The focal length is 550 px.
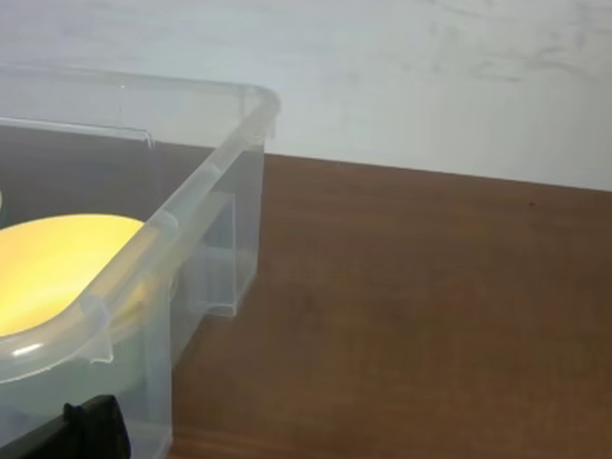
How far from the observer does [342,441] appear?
11.66 inches

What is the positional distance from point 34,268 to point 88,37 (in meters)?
0.370

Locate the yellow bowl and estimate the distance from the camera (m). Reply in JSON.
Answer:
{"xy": [15, 281], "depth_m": 0.347}

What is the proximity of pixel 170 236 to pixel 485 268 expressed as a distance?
29.0 centimetres

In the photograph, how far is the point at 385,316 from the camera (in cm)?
38.6

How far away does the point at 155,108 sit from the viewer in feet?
1.342

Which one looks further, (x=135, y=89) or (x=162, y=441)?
(x=135, y=89)

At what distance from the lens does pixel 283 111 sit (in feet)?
2.034

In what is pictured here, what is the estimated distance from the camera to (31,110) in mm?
431

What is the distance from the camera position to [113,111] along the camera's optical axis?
0.417 metres

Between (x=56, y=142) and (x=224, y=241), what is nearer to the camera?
(x=224, y=241)

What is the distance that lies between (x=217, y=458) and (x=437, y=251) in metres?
0.254

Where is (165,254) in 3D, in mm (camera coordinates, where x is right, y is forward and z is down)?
(-55, 231, 10)

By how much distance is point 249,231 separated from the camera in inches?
15.20

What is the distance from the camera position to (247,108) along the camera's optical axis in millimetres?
388

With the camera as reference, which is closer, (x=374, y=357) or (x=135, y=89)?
(x=374, y=357)

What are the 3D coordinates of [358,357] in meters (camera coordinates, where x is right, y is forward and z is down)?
(0.035, 0.352, 0.083)

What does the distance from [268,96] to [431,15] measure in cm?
25.3

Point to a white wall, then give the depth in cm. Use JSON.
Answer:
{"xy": [411, 26], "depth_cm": 54.3}
